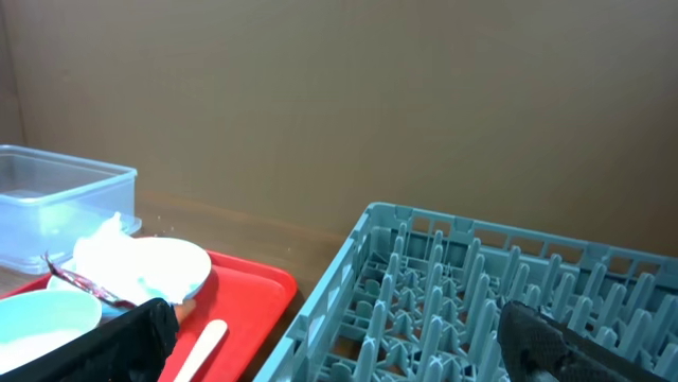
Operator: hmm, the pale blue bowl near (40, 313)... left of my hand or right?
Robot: left
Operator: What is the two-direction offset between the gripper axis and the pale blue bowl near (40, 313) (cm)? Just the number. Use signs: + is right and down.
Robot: (-30.0, 18.5)
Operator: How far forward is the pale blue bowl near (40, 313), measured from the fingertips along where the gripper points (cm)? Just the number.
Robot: 18.8
